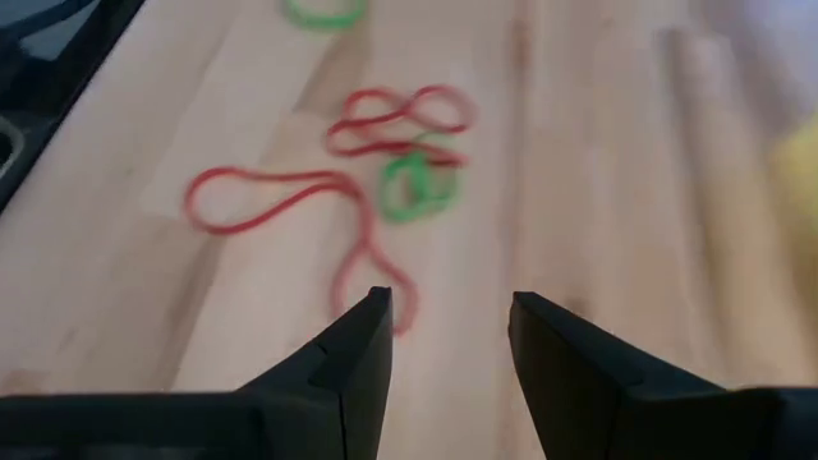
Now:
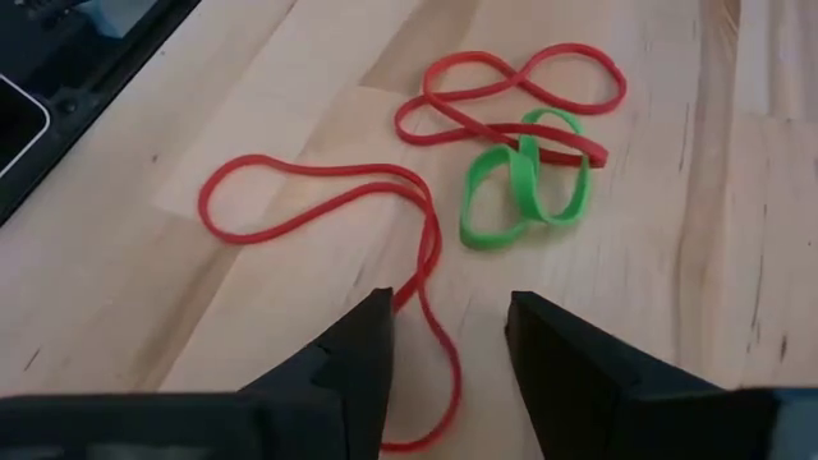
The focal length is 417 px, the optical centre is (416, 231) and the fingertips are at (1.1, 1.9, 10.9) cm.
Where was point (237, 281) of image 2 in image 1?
[230, 262]
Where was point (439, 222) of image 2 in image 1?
[368, 207]
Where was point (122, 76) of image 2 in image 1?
[65, 96]
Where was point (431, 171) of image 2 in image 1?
[356, 174]
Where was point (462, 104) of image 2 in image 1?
[371, 127]
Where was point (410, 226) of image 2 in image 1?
[348, 212]
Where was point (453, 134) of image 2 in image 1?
[368, 148]
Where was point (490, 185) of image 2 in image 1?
[397, 181]
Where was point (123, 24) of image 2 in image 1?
[54, 46]
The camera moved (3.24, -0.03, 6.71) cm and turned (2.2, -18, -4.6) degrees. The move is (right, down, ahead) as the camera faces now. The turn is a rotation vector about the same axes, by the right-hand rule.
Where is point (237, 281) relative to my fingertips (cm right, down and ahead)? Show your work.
Same point in image 1: (230, 262)
Lens distortion: small
Without the rotation = (230, 262) rotated by (-2.2, 18, 4.6) degrees = (369, 266)
Parallax in x = 369 − 237 = 132 px
Pixels from centre = 369 − 416 = -47 px
Depth = (focal length × move right − pixels from centre × move ahead) ÷ parallax = (417 × 3.24 − (-47) × 6.71) ÷ 132 = (1351.08 − (-315.37)) ÷ 132 = 1666.45 ÷ 132 = 12.6 cm
Right of the camera = (x − centre x) × depth ÷ focal length = (237 − 416) × 12.6 ÷ 417 = -5.4 cm
Down from the camera = (y − centre y) × depth ÷ focal length = (281 − 231) × 12.6 ÷ 417 = 1.5 cm
From the fingertips = (right, down, depth) − fingertips = (-5.4, 1.5, 12.6) − (1.1, 1.9, 10.9) = (-6.5, -0.4, 1.7) cm
Between the fingers? no
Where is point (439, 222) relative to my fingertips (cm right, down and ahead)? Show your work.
Same point in image 1: (368, 207)
Lens distortion: small
Without the rotation = (368, 207) rotated by (-2.2, 18, 4.6) degrees = (502, 224)
Parallax in x = 502 − 439 = 63 px
Pixels from centre = 502 − 416 = 86 px
Depth = (focal length × move right − pixels from centre × move ahead) ÷ parallax = (417 × 3.24 − 86 × 6.71) ÷ 63 = (1351.08 − 577.06) ÷ 63 = 774.02 ÷ 63 = 12.3 cm
Right of the camera = (x − centre x) × depth ÷ focal length = (439 − 416) × 12.3 ÷ 417 = 0.7 cm
Down from the camera = (y − centre y) × depth ÷ focal length = (222 − 231) × 12.3 ÷ 417 = -0.3 cm
From the fingertips = (right, down, depth) − fingertips = (0.7, -0.3, 12.3) − (1.1, 1.9, 10.9) = (-0.4, -2.2, 1.4) cm
Between the fingers? no
